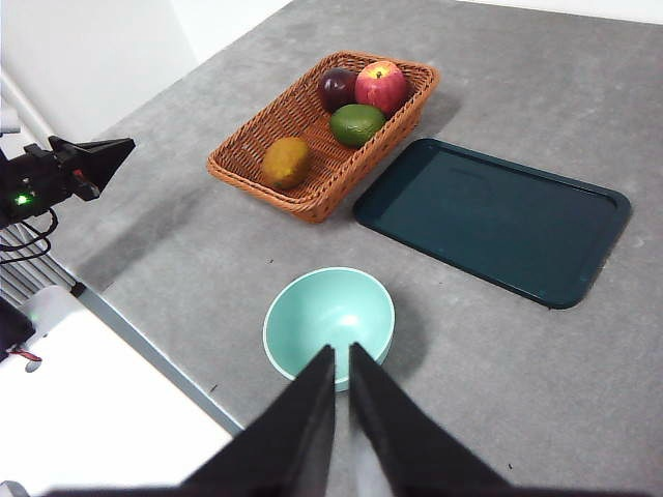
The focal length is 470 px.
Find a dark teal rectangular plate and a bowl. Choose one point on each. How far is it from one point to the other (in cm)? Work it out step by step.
Dark teal rectangular plate: pixel (492, 217), depth ~ 51.3 cm
Bowl: pixel (329, 320), depth ~ 46.5 cm
Offset across the image ~ 20.6 cm
Depth offset = 51.3 - 46.5 = 4.8 cm
Straight-line distance = sqrt(offset across the image**2 + depth offset**2) = sqrt(20.6**2 + 4.8**2) = 21.2 cm
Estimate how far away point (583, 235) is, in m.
0.47
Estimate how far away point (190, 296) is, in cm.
54.0
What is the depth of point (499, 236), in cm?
49.4
